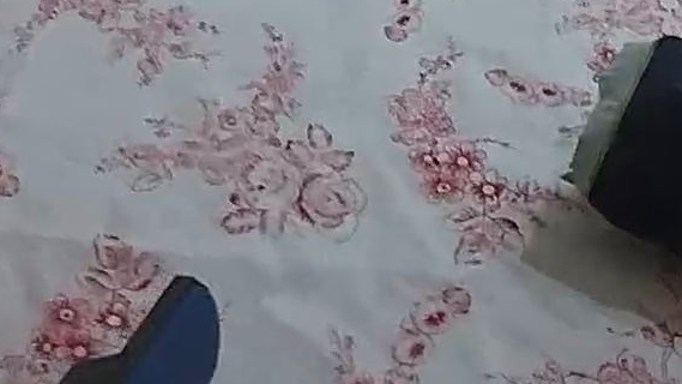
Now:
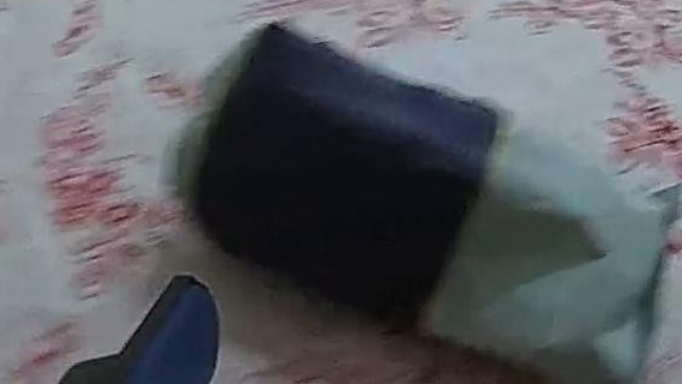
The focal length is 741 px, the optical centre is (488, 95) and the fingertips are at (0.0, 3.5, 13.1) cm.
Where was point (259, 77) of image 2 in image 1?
[657, 76]
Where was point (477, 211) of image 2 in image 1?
out of view
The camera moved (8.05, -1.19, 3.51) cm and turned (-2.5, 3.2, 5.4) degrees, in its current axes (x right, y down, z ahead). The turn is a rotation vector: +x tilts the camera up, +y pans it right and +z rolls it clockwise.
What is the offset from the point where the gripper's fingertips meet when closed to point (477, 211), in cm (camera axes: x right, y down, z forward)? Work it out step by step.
Match in image 1: out of view, so can't triangulate
Depth ~ 14.0 cm
Right of the camera = (x - centre x) * depth / focal length = (477 - 488) * 14.0 / 741 = -0.2 cm
Down from the camera = (y - centre y) * depth / focal length = (211 - 95) * 14.0 / 741 = 2.2 cm
From the fingertips = (right, down, depth) - fingertips = (-0.2, 2.2, 14.0) - (0.0, 3.5, 13.1) = (-0.2, -1.3, 0.9) cm
Between the fingers? maybe
